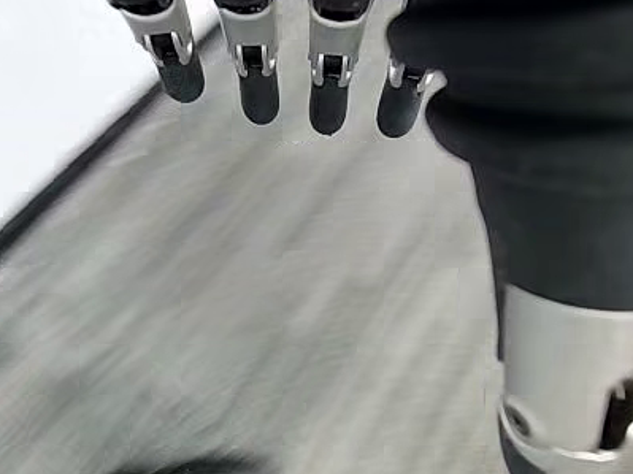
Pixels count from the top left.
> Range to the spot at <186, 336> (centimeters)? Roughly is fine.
58 centimeters
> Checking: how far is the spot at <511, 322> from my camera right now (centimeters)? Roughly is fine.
9 centimeters
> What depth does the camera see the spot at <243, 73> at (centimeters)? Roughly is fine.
17 centimeters
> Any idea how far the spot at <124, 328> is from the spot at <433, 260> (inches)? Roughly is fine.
16 inches
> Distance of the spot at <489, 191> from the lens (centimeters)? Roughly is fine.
8 centimeters
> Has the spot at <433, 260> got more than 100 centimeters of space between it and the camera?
nope
